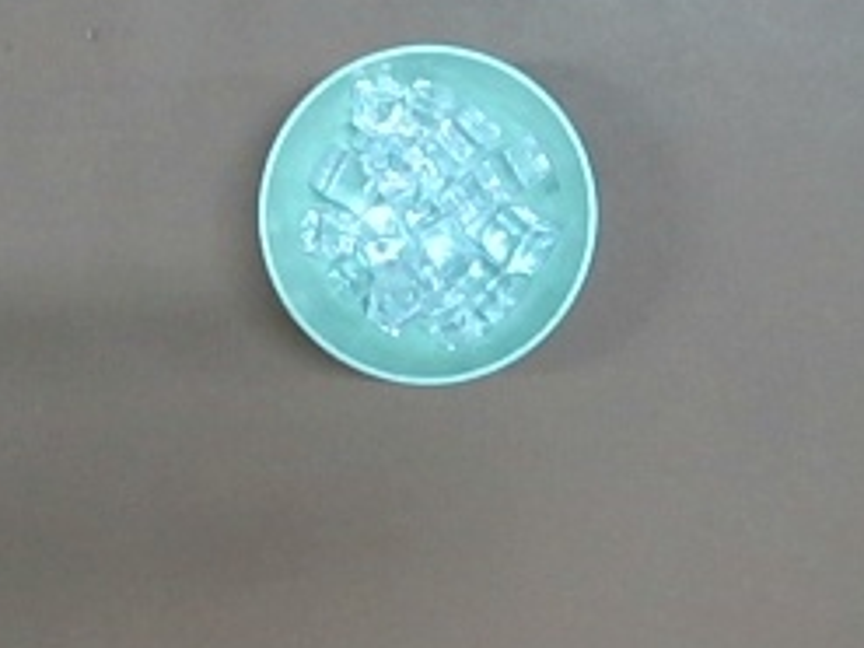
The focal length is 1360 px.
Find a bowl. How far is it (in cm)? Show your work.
Position in the image: (428, 190)
Endpoints: (260, 215), (596, 215)
Size in pixels = 596 - 260 = 336 px
True size: about 13.4 cm
Distance from the camera = focal length * true size / size in pixels = 1360 * 13.4 / 336 = 54.2 cm
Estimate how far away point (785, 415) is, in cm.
60.5
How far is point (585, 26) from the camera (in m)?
0.57
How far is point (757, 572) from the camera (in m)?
0.62
